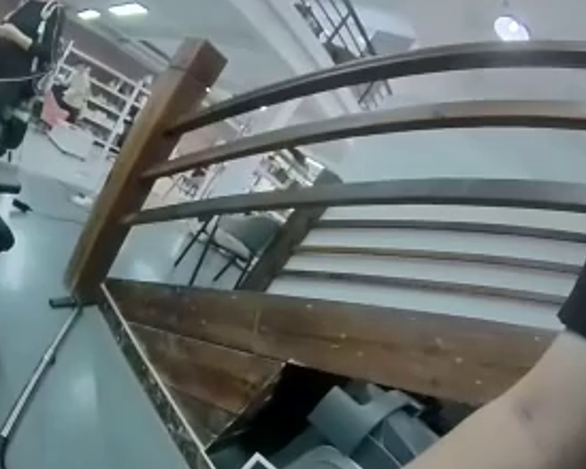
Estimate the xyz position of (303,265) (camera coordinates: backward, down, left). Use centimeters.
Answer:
(-259.2, 23.9, -8.7)

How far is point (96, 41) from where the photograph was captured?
18.369 feet

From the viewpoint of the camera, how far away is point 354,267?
7.872 ft

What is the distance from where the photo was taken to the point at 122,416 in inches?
36.92

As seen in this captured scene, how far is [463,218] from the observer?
86.25 inches

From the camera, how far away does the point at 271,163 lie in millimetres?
5169

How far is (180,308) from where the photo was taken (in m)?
1.17

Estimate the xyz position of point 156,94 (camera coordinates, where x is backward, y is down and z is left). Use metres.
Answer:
(-1.353, -0.643, 0.562)

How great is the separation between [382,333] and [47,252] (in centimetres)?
183.8

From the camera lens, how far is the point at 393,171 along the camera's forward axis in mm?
2559

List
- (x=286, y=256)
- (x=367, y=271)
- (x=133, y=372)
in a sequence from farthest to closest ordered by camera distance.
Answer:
(x=286, y=256)
(x=367, y=271)
(x=133, y=372)

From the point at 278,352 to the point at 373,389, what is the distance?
0.31 metres

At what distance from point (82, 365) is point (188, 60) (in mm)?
1351

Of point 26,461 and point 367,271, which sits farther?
point 367,271

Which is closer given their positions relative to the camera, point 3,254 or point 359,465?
point 359,465

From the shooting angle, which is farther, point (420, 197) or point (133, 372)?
point (133, 372)

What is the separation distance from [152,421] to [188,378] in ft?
0.81

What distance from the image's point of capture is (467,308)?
6.472 ft

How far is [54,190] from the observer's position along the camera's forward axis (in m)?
2.51

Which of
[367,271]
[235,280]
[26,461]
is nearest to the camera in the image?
[26,461]

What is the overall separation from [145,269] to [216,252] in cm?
82.1

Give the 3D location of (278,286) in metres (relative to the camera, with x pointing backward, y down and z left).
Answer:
(-2.632, 0.419, 0.115)

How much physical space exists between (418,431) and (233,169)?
14.562 feet
